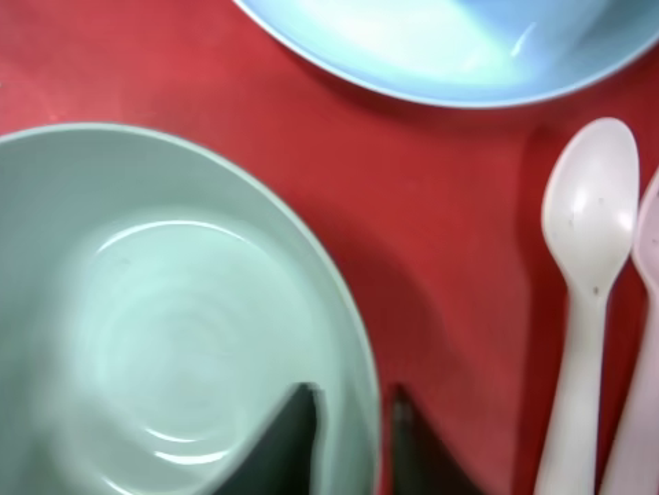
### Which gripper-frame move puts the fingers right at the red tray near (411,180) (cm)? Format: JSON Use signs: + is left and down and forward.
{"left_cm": -1.9, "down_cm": -2.7, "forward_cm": 7.3}

